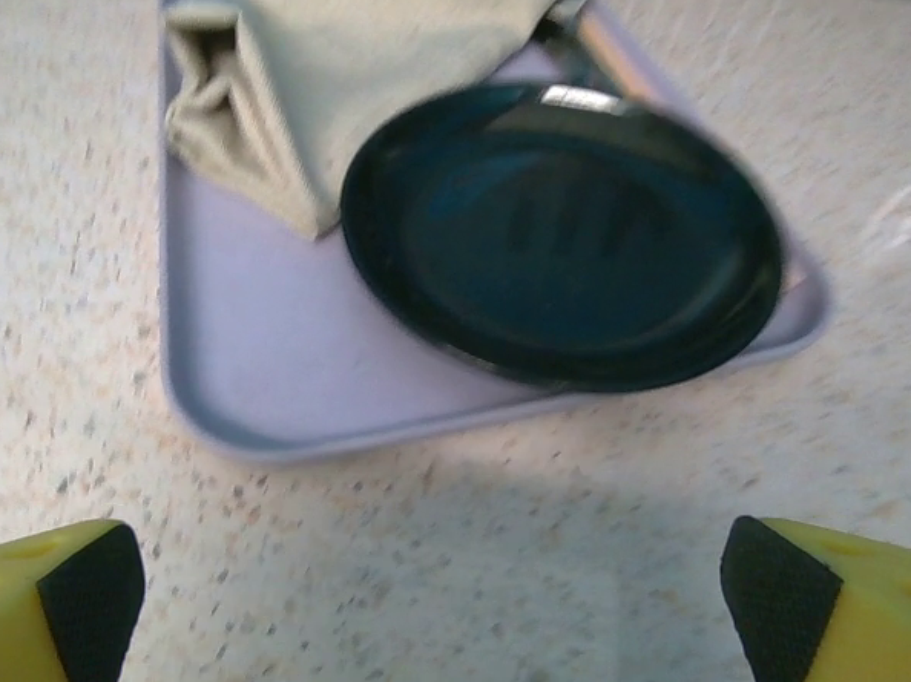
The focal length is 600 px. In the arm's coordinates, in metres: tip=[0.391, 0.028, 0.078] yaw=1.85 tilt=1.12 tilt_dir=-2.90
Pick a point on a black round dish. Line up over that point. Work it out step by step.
Black round dish: at (566, 238)
Spot straight below the gripper: (411, 636)
Gap right in the picture ≈ 0.053 m
Gap up in the picture ≈ 0.122 m
Picture right, in the arm's axes = (cos(yaw), sin(yaw)) = (cos(1.85), sin(1.85)) = (-0.276, 0.961)
Picture up, in the arm's axes = (-sin(yaw), cos(yaw)) = (-0.961, -0.276)
Move = gap right * picture right + gap up * picture up = 0.053 * (-0.276, 0.961) + 0.122 * (-0.961, -0.276) = (-0.132, 0.017) m
New position = tip + move = (0.391, 0.028) + (-0.132, 0.017) = (0.259, 0.045) m
Length of the move = sqrt((-0.132)^2 + 0.017^2) = 0.133 m
Already lined up (within 0.02 m)? 0.133 >= 0.02, so no
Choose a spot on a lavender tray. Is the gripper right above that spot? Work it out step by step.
Lavender tray: at (236, 353)
Spot straight below the gripper: (411, 636)
Gap right in the picture ≈ -0.055 m
Gap up in the picture ≈ 0.078 m
Picture right, in the arm's axes = (cos(yaw), sin(yaw)) = (cos(1.85), sin(1.85)) = (-0.276, 0.961)
Picture up, in the arm's axes = (-sin(yaw), cos(yaw)) = (-0.961, -0.276)
Move = gap right * picture right + gap up * picture up = -0.055 * (-0.276, 0.961) + 0.078 * (-0.961, -0.276) = (-0.060, -0.074) m
New position = tip + move = (0.391, 0.028) + (-0.060, -0.074) = (0.331, -0.046) m
Length of the move = sqrt((-0.060)^2 + (-0.074)^2) = 0.095 m
Lined up (within 0.02 m)? 0.095 >= 0.02, so no
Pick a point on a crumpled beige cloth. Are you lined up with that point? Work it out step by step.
Crumpled beige cloth: at (374, 46)
Spot straight below the gripper: (411, 636)
Gap right in the picture ≈ -0.018 m
Gap up in the picture ≈ 0.223 m
Picture right, in the arm's axes = (cos(yaw), sin(yaw)) = (cos(1.85), sin(1.85)) = (-0.276, 0.961)
Picture up, in the arm's axes = (-sin(yaw), cos(yaw)) = (-0.961, -0.276)
Move = gap right * picture right + gap up * picture up = -0.018 * (-0.276, 0.961) + 0.223 * (-0.961, -0.276) = (-0.209, -0.079) m
New position = tip + move = (0.391, 0.028) + (-0.209, -0.079) = (0.182, -0.051) m
Length of the move = sqrt((-0.209)^2 + (-0.079)^2) = 0.223 m
Lined up (within 0.02 m)? 0.223 >= 0.02, so no
